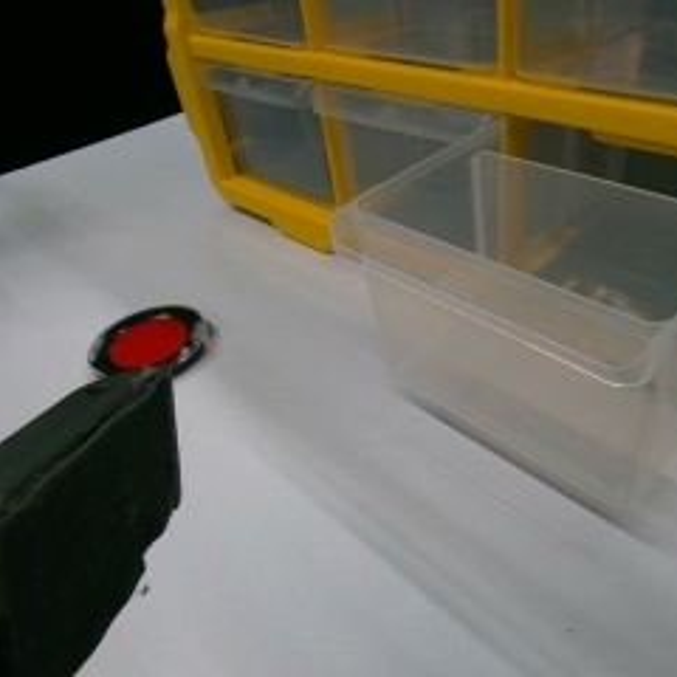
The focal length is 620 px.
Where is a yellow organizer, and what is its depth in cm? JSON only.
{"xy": [531, 60], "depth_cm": 24.1}
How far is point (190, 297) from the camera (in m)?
0.369
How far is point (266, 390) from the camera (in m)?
0.296
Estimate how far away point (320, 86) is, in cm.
32.6
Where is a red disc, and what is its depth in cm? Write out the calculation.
Location: (150, 342)
Opposite edges: (108, 353), (187, 333)
Size in pixels = sqrt((187 - 108)^2 + (353 - 333)^2) = 81 px
Physical size ≈ 4.2 cm
Distance from the camera = focal length * physical size / size in pixels = 620 * 4.2 / 81 = 32.1 cm
